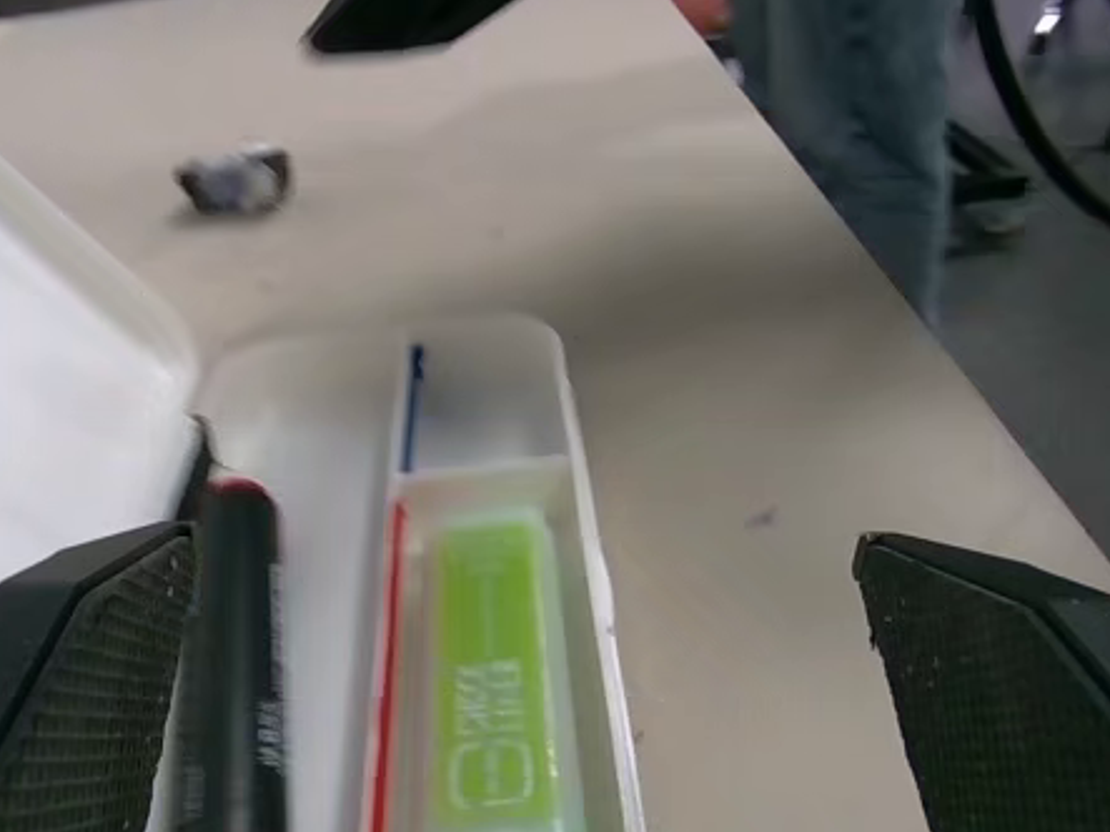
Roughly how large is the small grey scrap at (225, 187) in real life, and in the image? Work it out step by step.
Physical size: about 3.8 cm
Endpoints: (185, 196), (288, 174)
Size in pixels = sqrt((288 - 185)^2 + (196 - 174)^2) = 105 px
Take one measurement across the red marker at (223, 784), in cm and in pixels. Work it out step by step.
Physical size: about 1.7 cm
Endpoints: (176, 784), (284, 784)
Size in pixels = 284 - 176 = 108 px
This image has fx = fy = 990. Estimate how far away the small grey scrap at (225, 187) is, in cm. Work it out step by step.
Depth = focal length * physical size / size in pixels = 990 * 3.8 / 105 = 35.8 cm
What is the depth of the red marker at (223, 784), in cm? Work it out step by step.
Depth = focal length * physical size / size in pixels = 990 * 1.7 / 108 = 15.6 cm
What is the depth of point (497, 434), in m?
0.232
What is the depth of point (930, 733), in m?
0.088
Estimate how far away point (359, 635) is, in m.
0.192
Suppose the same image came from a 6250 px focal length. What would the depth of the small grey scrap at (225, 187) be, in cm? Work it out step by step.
Depth = focal length * physical size / size in pixels = 6250 * 3.8 / 105 = 226.2 cm
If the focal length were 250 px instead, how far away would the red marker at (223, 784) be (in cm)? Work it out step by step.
Depth = focal length * physical size / size in pixels = 250 * 1.7 / 108 = 3.9 cm
